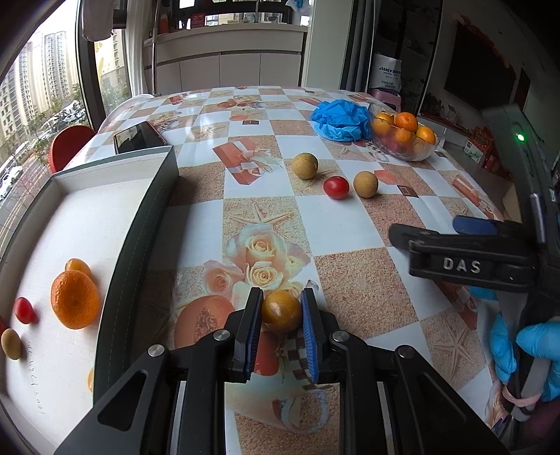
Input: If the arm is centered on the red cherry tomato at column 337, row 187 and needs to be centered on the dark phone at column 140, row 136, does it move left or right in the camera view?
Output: left
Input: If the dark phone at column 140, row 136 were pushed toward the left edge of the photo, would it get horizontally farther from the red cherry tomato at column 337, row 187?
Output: yes
